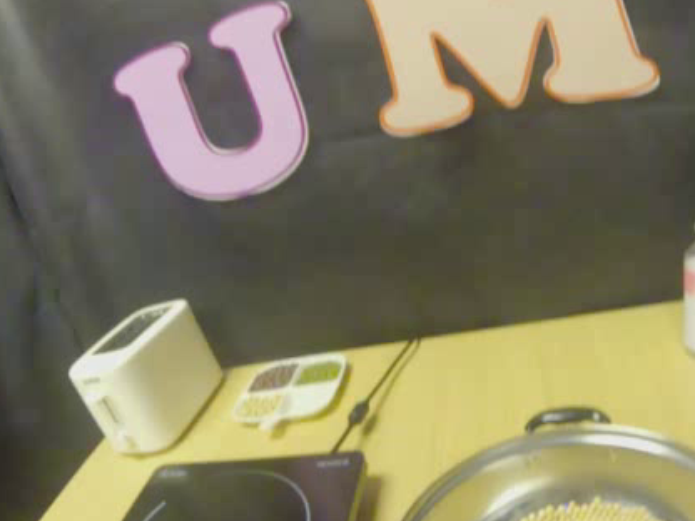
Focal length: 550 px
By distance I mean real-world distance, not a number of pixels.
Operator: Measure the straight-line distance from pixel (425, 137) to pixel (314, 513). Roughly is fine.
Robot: ~52cm
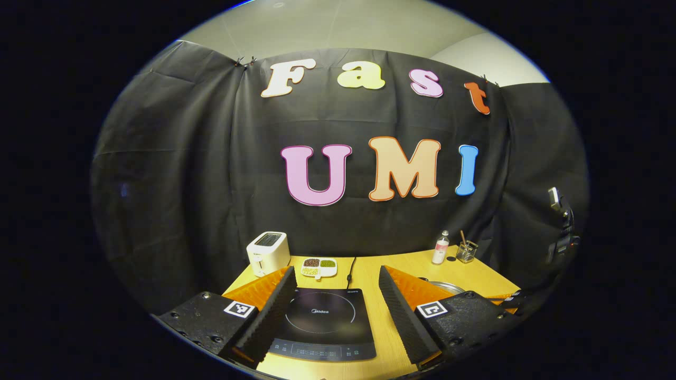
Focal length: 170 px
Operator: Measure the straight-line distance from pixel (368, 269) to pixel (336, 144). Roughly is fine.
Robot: ~62cm
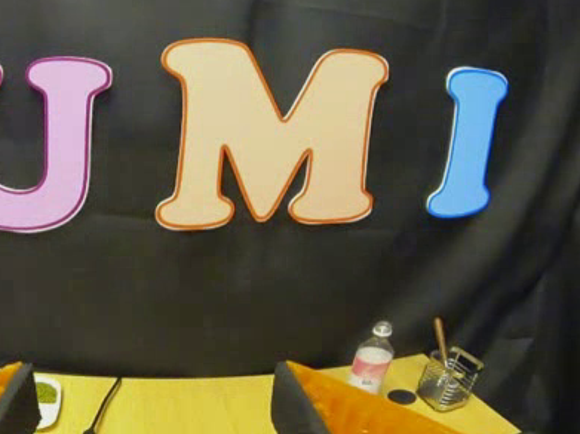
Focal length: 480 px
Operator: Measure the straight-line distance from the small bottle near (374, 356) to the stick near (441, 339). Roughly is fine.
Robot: ~18cm
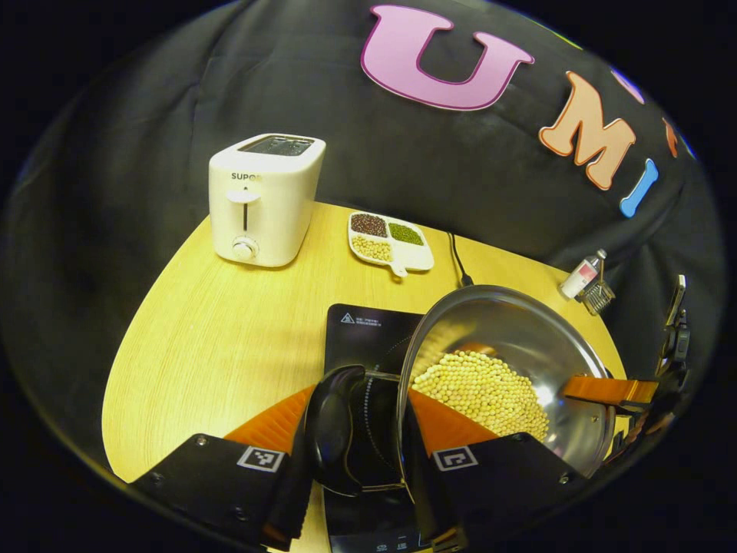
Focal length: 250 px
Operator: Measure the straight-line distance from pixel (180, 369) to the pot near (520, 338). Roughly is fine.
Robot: ~33cm
